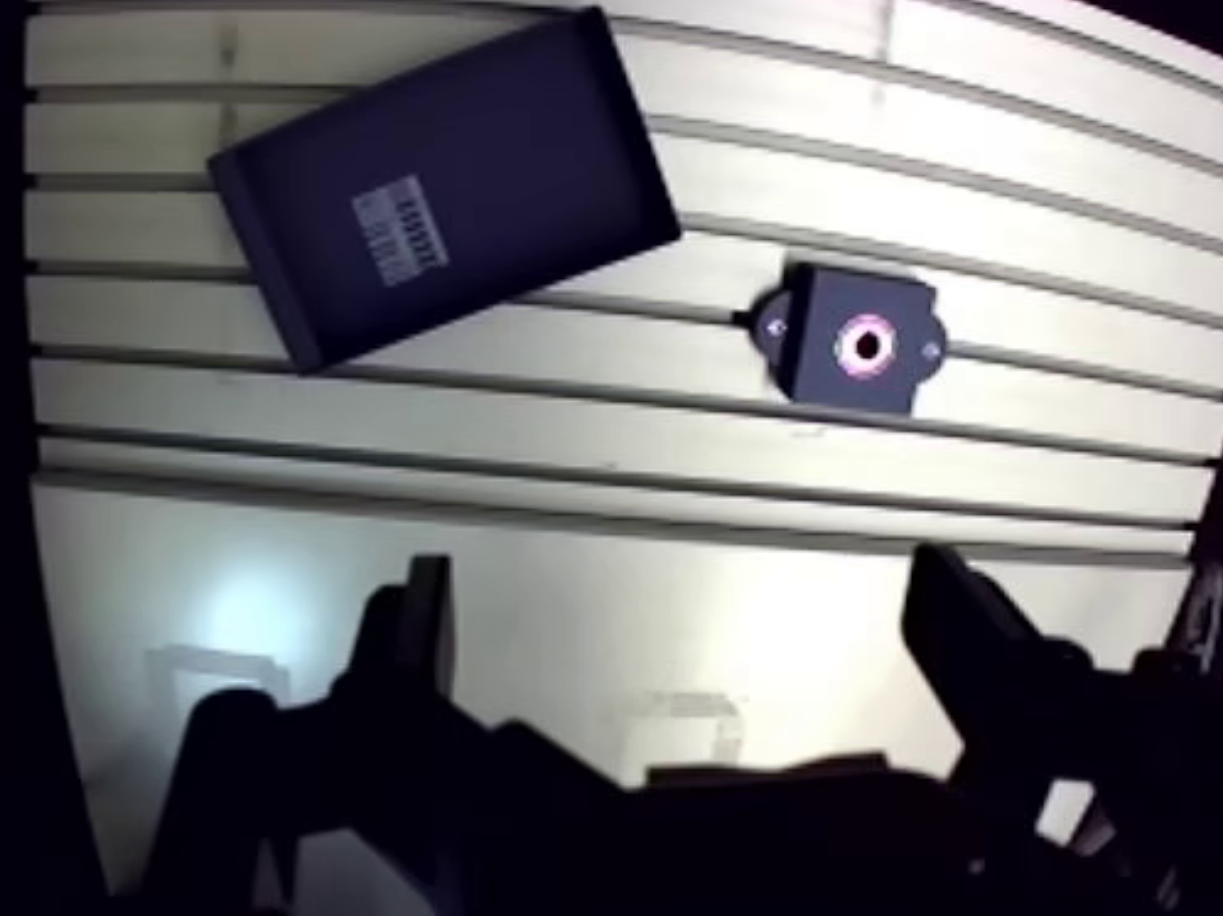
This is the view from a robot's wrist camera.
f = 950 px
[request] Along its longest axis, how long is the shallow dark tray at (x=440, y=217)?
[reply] 210 mm.
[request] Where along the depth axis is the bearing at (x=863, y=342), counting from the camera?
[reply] 487 mm.
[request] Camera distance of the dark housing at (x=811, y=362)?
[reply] 486 mm.
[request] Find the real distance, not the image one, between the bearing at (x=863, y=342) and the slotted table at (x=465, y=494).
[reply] 239 mm.
